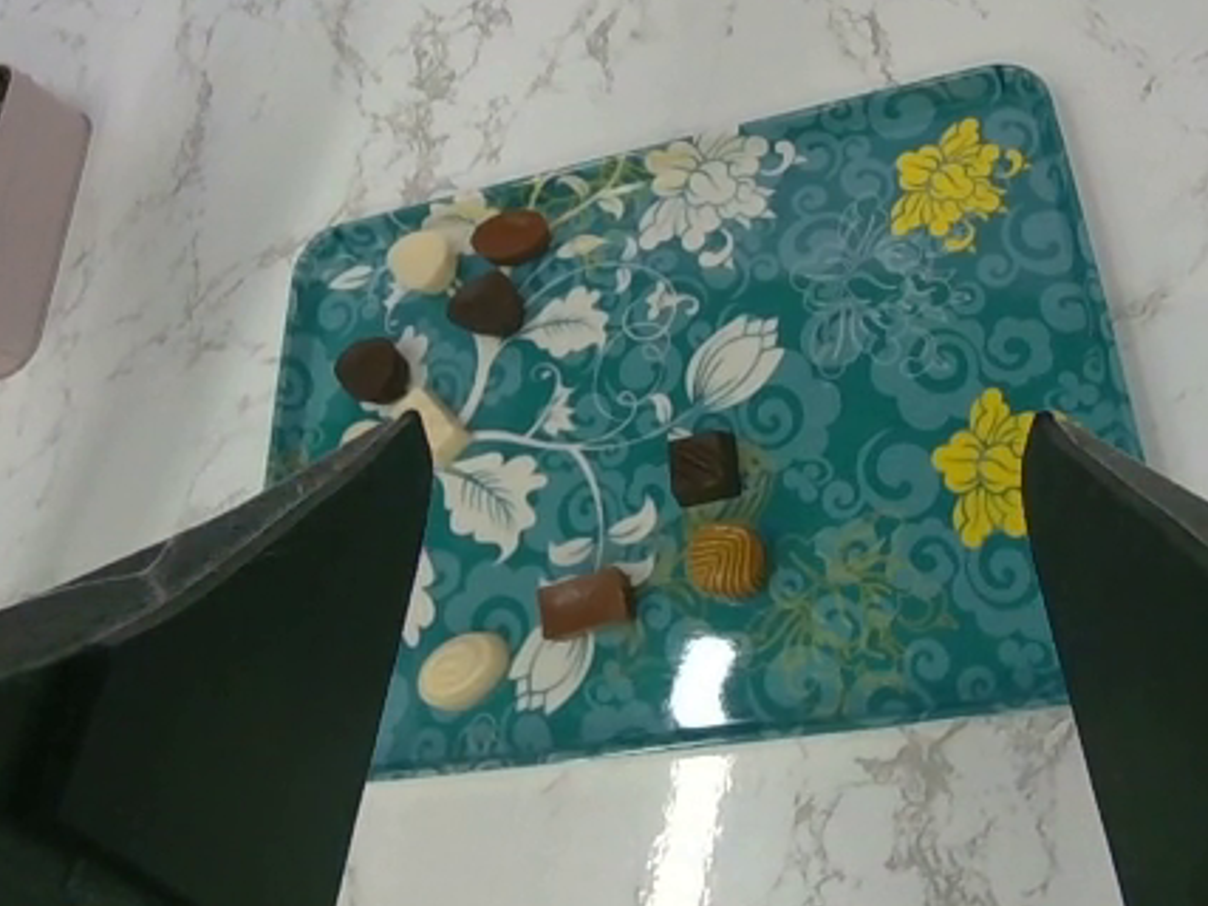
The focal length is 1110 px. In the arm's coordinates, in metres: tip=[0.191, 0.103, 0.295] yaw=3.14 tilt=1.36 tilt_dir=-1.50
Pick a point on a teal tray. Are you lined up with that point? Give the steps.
Teal tray: at (855, 284)
Where the gripper would land if it went straight down: (974, 704)
Gap right in the image ≈ -0.031 m
Gap up in the image ≈ 0.171 m
Image right, in the arm's axes = (cos(yaw), sin(yaw)) = (cos(3.14), sin(3.14)) = (-1.000, 0.002)
Image up, in the arm's axes = (-sin(yaw), cos(yaw)) = (-0.002, -1.000)
Move = gap right × image right + gap up × image up = -0.031 × (-1.000, 0.002) + 0.171 × (-0.002, -1.000) = (0.031, -0.171) m
Target = tip + move = (0.191, 0.103) + (0.031, -0.171) = (0.222, -0.068) m
Distance to move = √(0.031² + (-0.171)²) = 0.174 m
Lined up (within 0.02 m)? 0.174 ≥ 0.02, so no
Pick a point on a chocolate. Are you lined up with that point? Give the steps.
Chocolate: at (578, 604)
Where the gripper would land if it went straight down: (974, 704)
Gap right in the image ≈ -0.146 m
Gap up in the image ≈ 0.043 m
Image right, in the arm's axes = (cos(yaw), sin(yaw)) = (cos(3.14), sin(3.14)) = (-1.000, 0.002)
Image up, in the arm's axes = (-sin(yaw), cos(yaw)) = (-0.002, -1.000)
Move = gap right × image right + gap up × image up = -0.146 × (-1.000, 0.002) + 0.043 × (-0.002, -1.000) = (0.146, -0.043) m
Target = tip + move = (0.191, 0.103) + (0.146, -0.043) = (0.337, 0.060) m
Distance to move = √(0.146² + (-0.043)²) = 0.152 m
Lined up (within 0.02 m)? 0.152 ≥ 0.02, so no
